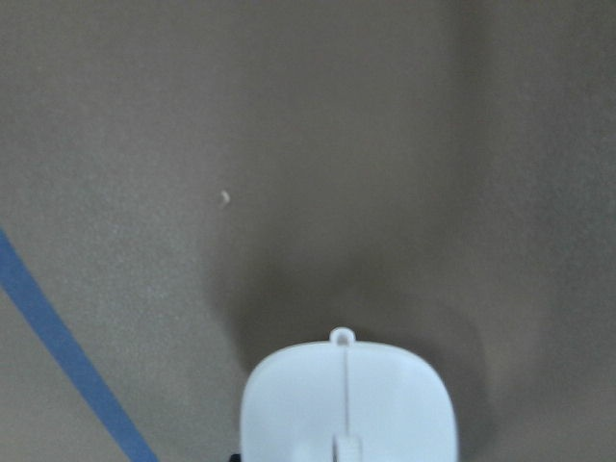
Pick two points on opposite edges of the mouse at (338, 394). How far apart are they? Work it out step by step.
True span ~ 5.7 cm
Edge pixels: (243, 394), (448, 394)
Apparent span = 448 - 243 = 205 px
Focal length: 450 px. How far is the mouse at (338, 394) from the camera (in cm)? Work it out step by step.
Depth = focal length * true span / apparent span = 450 * 5.7 / 205 = 12.5 cm
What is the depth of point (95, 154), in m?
0.103
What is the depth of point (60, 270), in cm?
12.0
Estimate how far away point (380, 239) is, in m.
0.112
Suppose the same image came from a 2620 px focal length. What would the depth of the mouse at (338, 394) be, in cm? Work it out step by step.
Depth = focal length * true span / apparent span = 2620 * 5.7 / 205 = 72.8 cm
